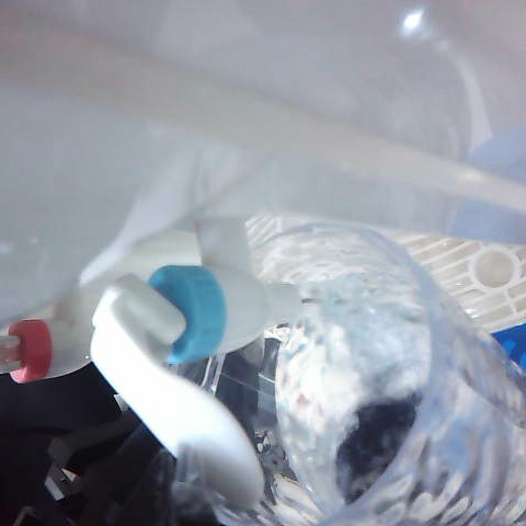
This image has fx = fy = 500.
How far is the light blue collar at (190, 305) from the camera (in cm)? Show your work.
Real size ~ 2.4 cm
Opposite edges: (180, 265), (203, 357)
Apparent size = sqrt((203 - 180)**2 + (357 - 265)**2) = 95 px
Depth = focal length * real size / apparent size = 500 * 2.4 / 95 = 12.6 cm
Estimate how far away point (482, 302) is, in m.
0.262
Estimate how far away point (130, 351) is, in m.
0.106
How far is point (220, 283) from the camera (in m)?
0.127
